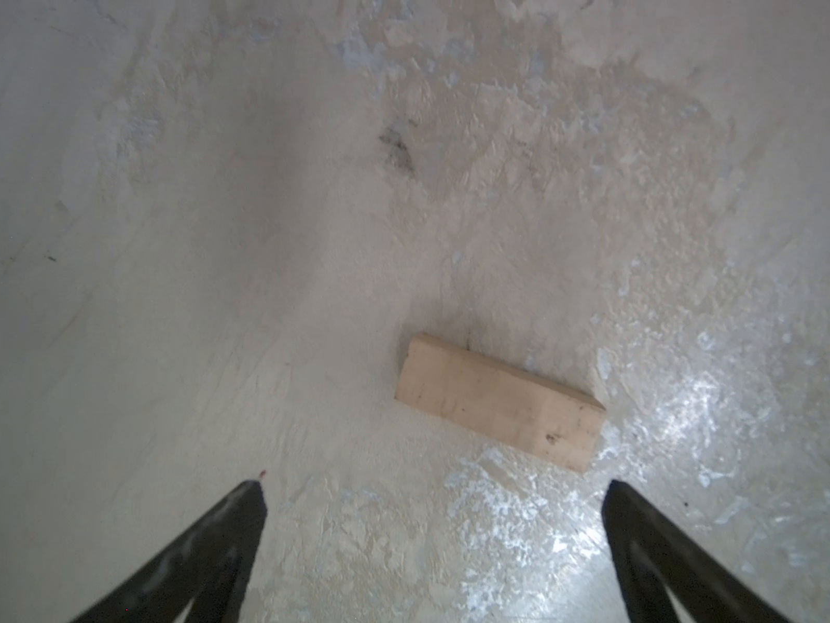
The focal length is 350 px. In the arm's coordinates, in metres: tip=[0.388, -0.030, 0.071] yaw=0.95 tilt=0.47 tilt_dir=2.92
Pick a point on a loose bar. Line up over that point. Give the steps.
Loose bar: at (501, 401)
Where the gripper would land: (456, 429)
Gap right in the image ≈ 0.018 m
Gap up in the image ≈ 0.016 m
Image right, in the arm's axes = (cos(yaw), sin(yaw)) = (cos(0.95), sin(0.95)) = (0.582, 0.813)
Image up, in the arm's axes = (-sin(yaw), cos(yaw)) = (-0.813, 0.582)
Move = gap right × image right + gap up × image up = 0.018 × (0.582, 0.813) + 0.016 × (-0.813, 0.582) = (-0.003, 0.024) m
Goal = tip + move = (0.388, -0.030) + (-0.003, 0.024) = (0.385, -0.006) m
Length of the move = √((-0.003)² + 0.024²) = 0.024 m
Lined up before moving (within 0.02 m)? 0.024 ≥ 0.02, so no
